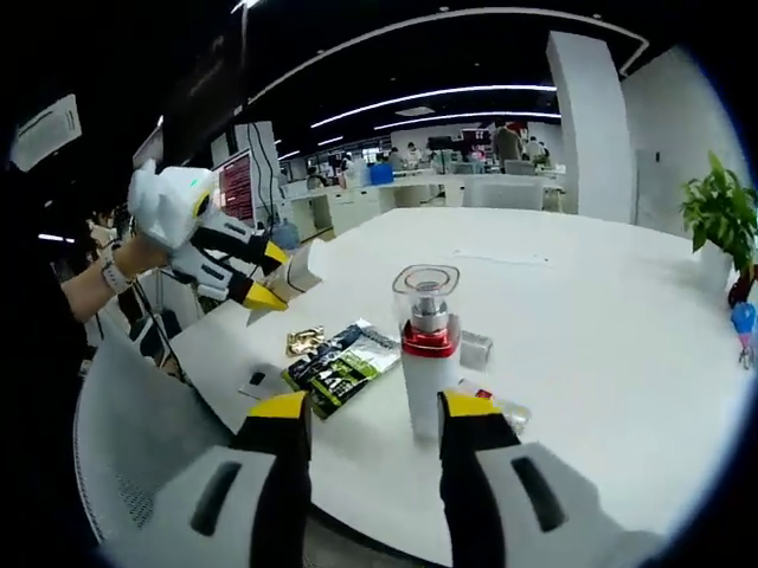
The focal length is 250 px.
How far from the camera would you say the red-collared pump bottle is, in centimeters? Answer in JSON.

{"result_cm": 14.5}

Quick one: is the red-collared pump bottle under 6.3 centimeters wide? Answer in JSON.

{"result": true}

